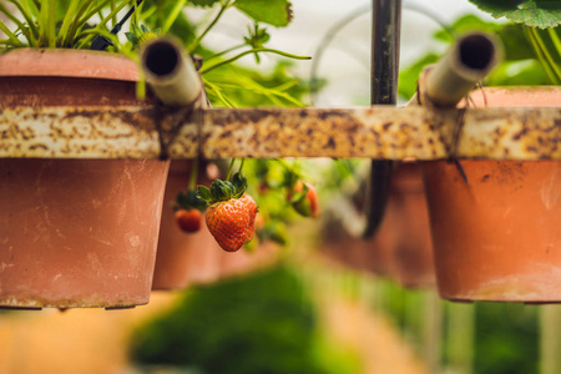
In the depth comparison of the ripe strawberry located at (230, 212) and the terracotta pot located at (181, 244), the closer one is the ripe strawberry.
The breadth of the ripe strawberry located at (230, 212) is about 3.1 cm.
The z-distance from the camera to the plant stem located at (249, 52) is 62.4 cm.
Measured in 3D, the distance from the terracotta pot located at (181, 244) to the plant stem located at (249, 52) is 17.1 cm.
